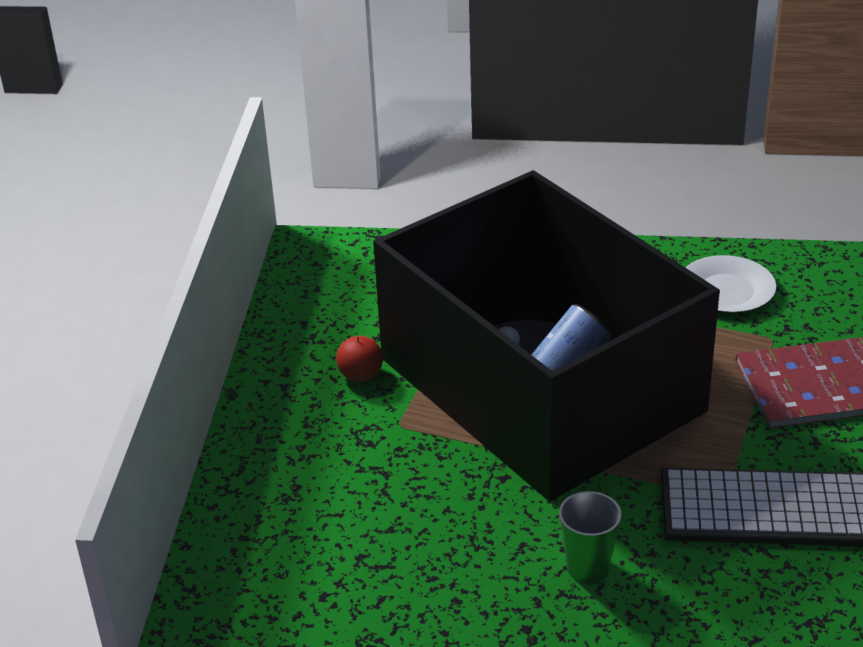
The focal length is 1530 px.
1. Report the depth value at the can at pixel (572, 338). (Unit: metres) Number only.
2.21
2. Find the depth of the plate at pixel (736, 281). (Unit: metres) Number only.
2.47
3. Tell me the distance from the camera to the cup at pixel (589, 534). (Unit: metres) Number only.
1.90
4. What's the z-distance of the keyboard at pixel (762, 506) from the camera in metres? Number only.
2.05
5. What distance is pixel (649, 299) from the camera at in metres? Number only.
2.22
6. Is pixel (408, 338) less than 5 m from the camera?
yes
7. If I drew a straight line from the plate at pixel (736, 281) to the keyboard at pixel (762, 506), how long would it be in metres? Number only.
0.53
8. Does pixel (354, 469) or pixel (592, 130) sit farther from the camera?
pixel (592, 130)
